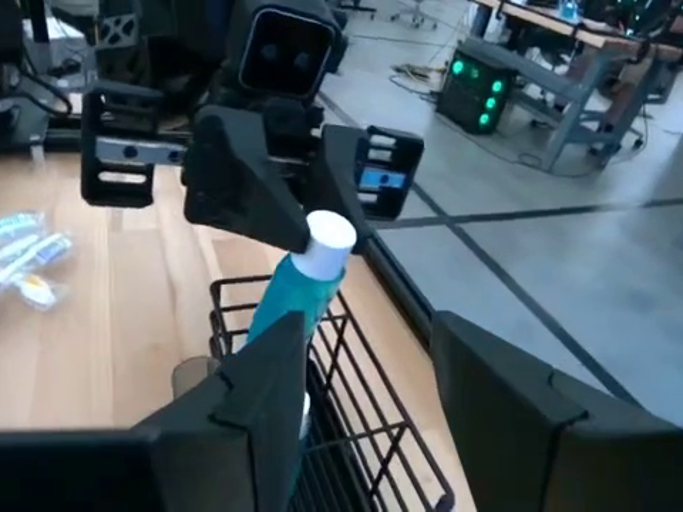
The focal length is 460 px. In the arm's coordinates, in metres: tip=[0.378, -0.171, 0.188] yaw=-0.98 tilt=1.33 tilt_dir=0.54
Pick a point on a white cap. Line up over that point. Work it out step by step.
White cap: pixel (335, 236)
Going straight down, the gripper lands: below the picture
Gap right in the picture ~ -0.004 m
Gap up in the picture ~ 0.076 m
Picture right, in the arm's axes = (cos(yaw), sin(yaw)) = (cos(-0.98), sin(-0.98)) = (0.557, -0.830)
Picture up, in the arm's axes = (-sin(yaw), cos(yaw)) = (0.830, 0.557)
Move = gap right * picture right + gap up * picture up = -0.004 * (0.557, -0.830) + 0.076 * (0.830, 0.557) = (0.061, 0.046) m
New position = tip + move = (0.378, -0.171) + (0.061, 0.046) = (0.439, -0.125) m
Length of the move = sqrt(0.061**2 + 0.046**2) = 0.076 m
Already lined up (within 0.02 m)? 0.076 >= 0.02, so no
